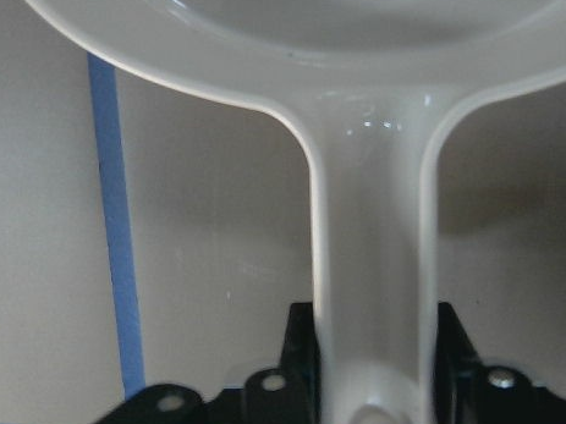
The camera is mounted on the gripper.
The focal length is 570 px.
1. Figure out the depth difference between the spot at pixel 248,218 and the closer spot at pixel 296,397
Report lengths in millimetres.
105
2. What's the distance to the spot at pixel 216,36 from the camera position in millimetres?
191
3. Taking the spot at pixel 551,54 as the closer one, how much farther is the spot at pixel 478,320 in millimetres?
58
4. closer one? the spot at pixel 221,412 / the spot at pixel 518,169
spot at pixel 221,412
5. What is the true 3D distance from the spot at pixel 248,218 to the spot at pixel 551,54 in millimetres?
115
